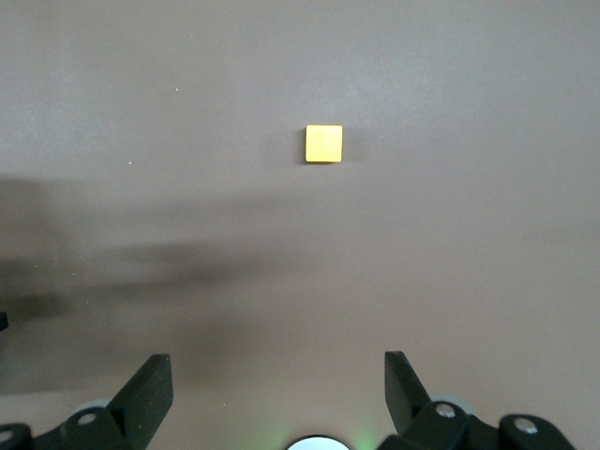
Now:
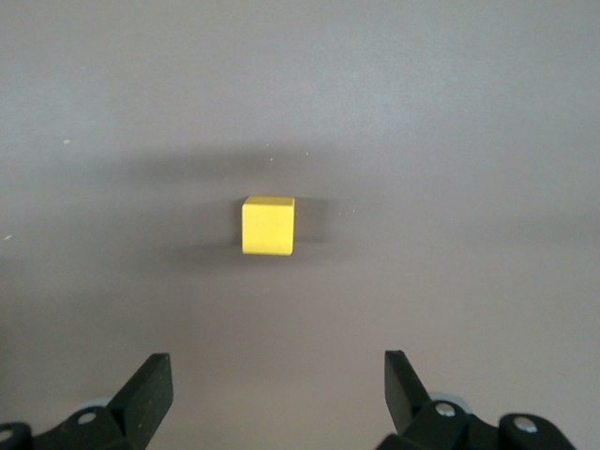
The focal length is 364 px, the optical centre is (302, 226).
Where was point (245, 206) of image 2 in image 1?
[309, 126]
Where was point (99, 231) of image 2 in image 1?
[196, 155]
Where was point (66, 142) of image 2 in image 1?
[175, 88]
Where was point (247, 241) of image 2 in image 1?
[310, 152]
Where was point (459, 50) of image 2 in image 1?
[458, 14]
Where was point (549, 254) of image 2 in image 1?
[532, 167]
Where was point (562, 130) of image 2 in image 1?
[536, 71]
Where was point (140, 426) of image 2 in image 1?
on the gripper
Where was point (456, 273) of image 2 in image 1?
[461, 183]
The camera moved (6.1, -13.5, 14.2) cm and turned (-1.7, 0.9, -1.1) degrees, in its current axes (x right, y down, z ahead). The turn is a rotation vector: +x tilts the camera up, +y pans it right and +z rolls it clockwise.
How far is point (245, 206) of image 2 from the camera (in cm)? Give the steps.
In image 1: (309, 126)
Lens distortion: small
Without the rotation = (309, 126) rotated by (1.7, -0.9, 1.1) degrees = (305, 114)
Shift in y = 114 - 206 = -92 px
Pixels from centre = 114 - 226 = -112 px
Depth = (focal length * move down - pixels from centre * move ahead) / shift = (364 * (-13.5) - (-112) * 14.2) / (-92) = (-4914 - (-1590.4)) / (-92) = -3323.6 / (-92) = 36.1 cm
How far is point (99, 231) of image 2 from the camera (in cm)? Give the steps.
In image 1: (196, 155)
Lens distortion: small
Without the rotation = (196, 155) rotated by (1.7, -0.9, 1.1) degrees = (191, 141)
Shift in x = 191 - 99 = 92 px
Pixels from centre = 191 - 302 = -111 px
Depth = (focal length * move right - pixels from centre * move ahead) / shift = (364 * 6.1 - (-111) * 14.2) / 92 = (2220.4 - (-1576.2)) / 92 = 3796.6 / 92 = 41.3 cm
